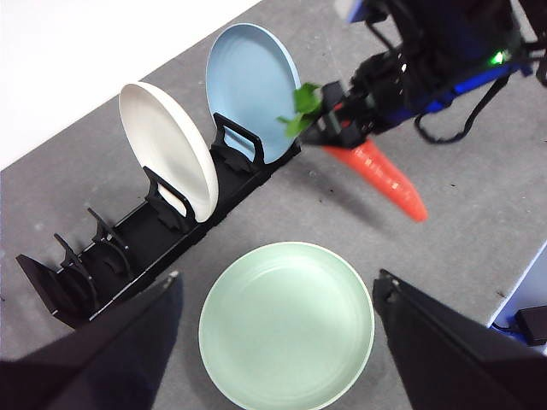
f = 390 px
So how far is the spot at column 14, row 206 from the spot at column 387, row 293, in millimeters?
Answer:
Roughly 747mm.
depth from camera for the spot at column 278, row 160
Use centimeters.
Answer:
Roughly 60.6cm.
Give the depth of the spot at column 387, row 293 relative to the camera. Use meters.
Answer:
Roughly 0.120m.
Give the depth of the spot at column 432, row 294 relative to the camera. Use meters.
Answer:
Roughly 0.459m.
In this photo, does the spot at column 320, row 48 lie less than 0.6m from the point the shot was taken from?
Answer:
No.
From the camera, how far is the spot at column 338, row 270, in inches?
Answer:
Roughly 18.8in.
